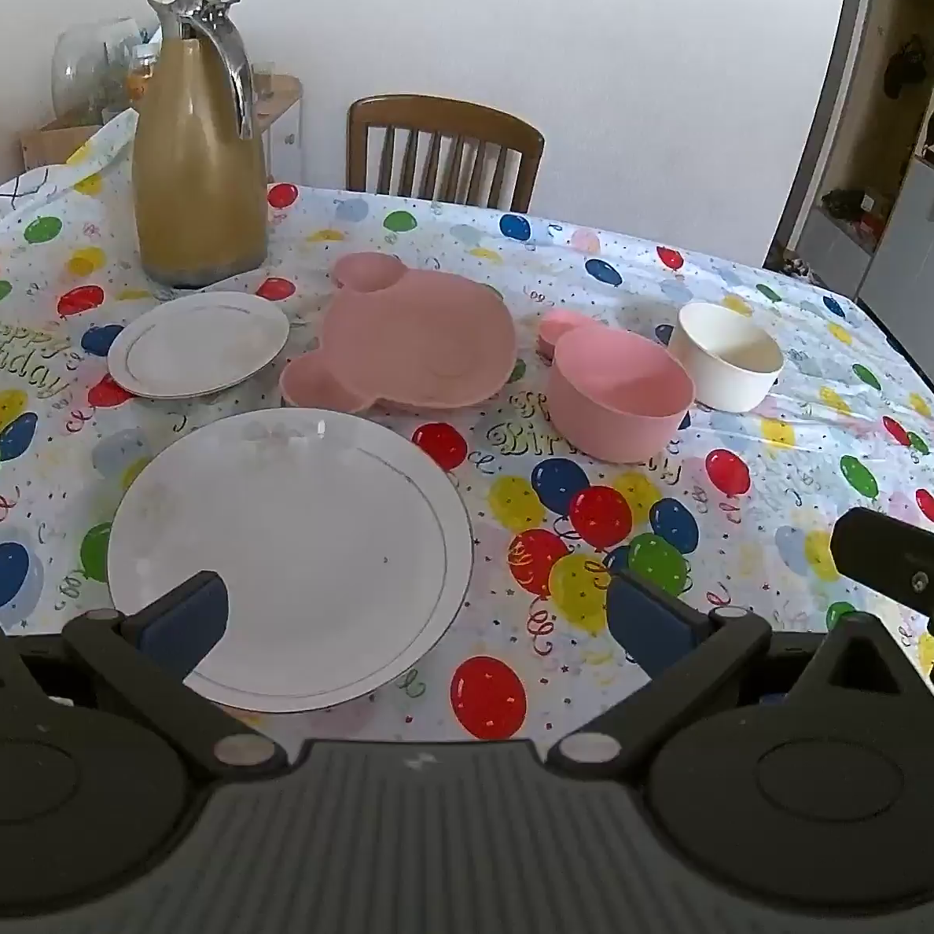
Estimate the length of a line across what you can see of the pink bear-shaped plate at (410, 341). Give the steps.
Physical size: about 16.0 cm
Edges: (321, 327), (515, 351)
Size in pixels = sqrt((515 - 321)^2 + (351 - 327)^2) = 195 px
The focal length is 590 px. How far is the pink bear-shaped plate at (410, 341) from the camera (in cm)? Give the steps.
Depth = focal length * physical size / size in pixels = 590 * 16.0 / 195 = 48.4 cm
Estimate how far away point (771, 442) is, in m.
0.468
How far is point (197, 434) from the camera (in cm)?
36.2
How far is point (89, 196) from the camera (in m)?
0.579
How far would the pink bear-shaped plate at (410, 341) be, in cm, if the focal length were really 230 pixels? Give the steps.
Depth = focal length * physical size / size in pixels = 230 * 16.0 / 195 = 18.9 cm
